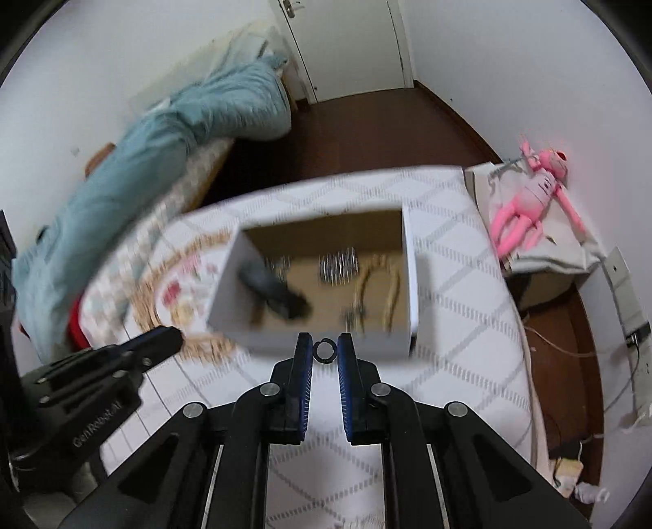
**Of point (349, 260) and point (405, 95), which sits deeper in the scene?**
point (405, 95)

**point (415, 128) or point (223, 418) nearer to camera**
point (223, 418)

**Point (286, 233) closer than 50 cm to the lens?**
yes

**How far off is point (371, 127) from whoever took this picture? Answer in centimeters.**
130.7

